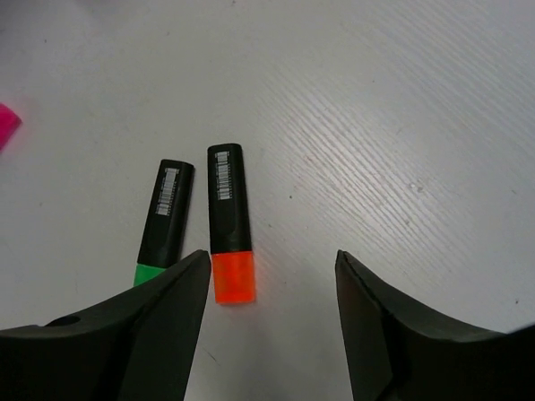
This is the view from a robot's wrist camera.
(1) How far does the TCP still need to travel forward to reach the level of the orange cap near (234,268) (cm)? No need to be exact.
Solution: 4
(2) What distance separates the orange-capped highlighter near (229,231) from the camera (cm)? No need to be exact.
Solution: 23
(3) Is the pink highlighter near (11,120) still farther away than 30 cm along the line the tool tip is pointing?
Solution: no
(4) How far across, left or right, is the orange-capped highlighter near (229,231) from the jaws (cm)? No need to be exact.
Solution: 3 left
